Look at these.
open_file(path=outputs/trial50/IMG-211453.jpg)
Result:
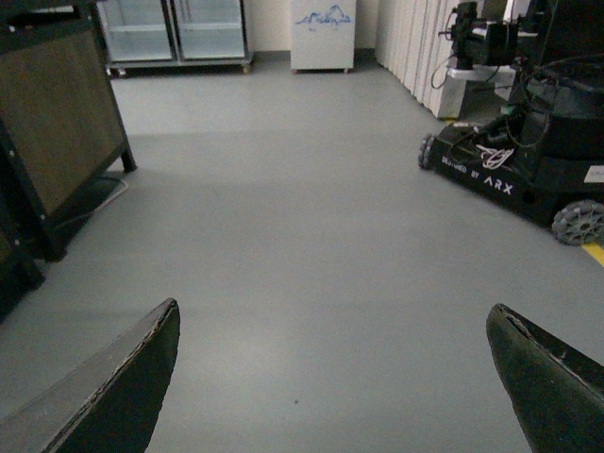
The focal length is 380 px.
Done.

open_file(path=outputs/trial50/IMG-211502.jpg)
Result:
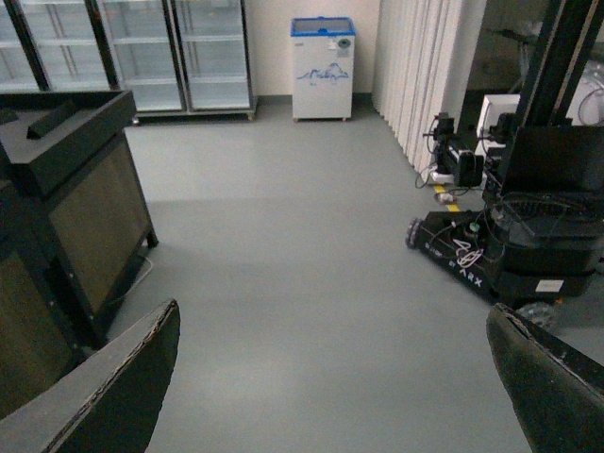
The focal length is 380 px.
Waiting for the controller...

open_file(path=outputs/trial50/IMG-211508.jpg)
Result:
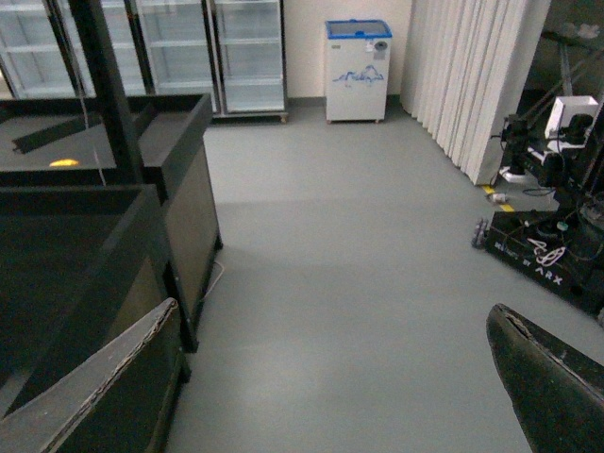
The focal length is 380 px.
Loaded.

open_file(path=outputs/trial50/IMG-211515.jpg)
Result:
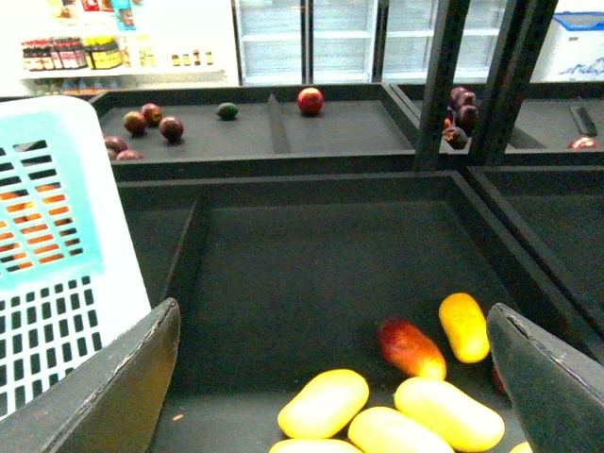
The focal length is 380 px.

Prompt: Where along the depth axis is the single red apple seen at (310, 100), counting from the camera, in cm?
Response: Around 140.3cm.

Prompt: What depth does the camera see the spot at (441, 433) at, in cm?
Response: Around 43.8cm.

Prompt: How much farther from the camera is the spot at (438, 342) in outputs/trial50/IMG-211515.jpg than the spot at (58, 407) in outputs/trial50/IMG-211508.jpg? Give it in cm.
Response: 50.4cm.

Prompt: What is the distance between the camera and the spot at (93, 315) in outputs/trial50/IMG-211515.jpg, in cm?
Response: Around 37.7cm.

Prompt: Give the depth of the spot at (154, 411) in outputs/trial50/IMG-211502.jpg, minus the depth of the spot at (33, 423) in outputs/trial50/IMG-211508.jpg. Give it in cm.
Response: 2.6cm.

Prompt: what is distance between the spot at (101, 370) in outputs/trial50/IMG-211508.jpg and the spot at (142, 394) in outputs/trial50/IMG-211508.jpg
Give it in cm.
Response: Around 1.3cm.

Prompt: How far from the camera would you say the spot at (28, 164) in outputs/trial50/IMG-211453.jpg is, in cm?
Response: Around 101.4cm.

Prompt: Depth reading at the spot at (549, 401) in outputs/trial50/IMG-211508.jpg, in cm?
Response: Around 7.8cm.

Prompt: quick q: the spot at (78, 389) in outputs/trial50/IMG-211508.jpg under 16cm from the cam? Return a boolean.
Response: True

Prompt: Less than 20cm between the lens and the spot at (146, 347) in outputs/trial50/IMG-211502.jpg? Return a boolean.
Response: True

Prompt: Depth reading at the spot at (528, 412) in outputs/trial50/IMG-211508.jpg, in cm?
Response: Around 8.4cm.

